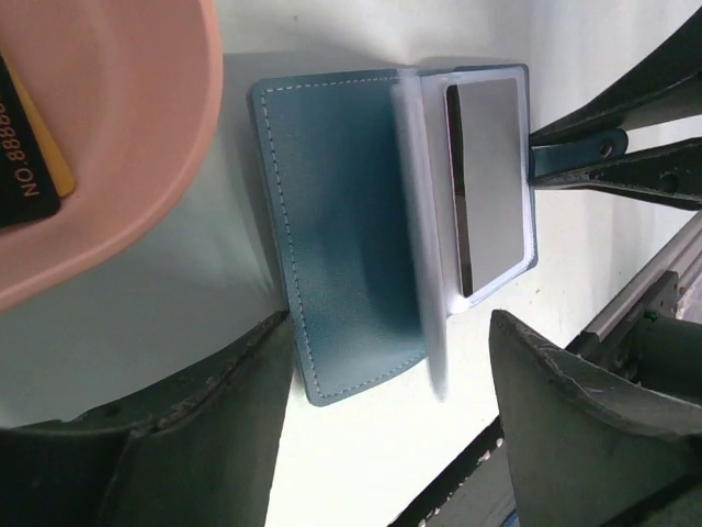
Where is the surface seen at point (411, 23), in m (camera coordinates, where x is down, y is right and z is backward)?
(-0.089, 0.023, -0.173)

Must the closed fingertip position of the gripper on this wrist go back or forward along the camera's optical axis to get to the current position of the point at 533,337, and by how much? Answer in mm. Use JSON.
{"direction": "back", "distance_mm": 34}

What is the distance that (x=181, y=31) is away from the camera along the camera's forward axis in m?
0.087

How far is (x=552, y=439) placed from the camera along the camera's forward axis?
0.086 metres

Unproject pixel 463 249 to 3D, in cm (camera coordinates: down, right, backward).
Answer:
(-0.6, 4.7, -19.2)

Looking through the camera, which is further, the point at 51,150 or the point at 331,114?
the point at 331,114

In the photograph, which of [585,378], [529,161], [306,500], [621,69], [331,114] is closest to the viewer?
[585,378]

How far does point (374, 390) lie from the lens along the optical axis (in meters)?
0.188

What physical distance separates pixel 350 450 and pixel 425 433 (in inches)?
1.80

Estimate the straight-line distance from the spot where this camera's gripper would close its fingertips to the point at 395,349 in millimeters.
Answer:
32

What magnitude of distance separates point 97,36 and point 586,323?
0.320m

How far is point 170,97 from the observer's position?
93mm

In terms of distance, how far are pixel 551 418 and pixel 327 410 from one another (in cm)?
10.1

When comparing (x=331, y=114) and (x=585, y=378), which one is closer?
(x=585, y=378)

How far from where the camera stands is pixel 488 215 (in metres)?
0.201

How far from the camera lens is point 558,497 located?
8.3cm

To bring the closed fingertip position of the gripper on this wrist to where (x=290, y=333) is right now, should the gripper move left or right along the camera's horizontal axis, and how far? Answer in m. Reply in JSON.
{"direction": "left", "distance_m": 0.031}

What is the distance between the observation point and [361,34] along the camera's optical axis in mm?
159

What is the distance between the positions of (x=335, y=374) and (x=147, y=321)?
0.206 feet

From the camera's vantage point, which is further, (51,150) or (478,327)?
(478,327)

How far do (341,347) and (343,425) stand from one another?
37mm

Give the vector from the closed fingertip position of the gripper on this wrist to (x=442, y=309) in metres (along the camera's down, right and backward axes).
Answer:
(0.000, 0.024, -0.039)

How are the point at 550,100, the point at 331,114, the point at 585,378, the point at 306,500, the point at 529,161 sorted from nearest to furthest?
1. the point at 585,378
2. the point at 331,114
3. the point at 306,500
4. the point at 529,161
5. the point at 550,100

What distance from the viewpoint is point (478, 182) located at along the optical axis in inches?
7.61

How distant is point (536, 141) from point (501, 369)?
0.131 m

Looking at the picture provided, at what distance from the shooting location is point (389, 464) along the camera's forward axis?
0.657ft

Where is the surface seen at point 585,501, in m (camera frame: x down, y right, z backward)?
(0.038, 0.037, -0.071)
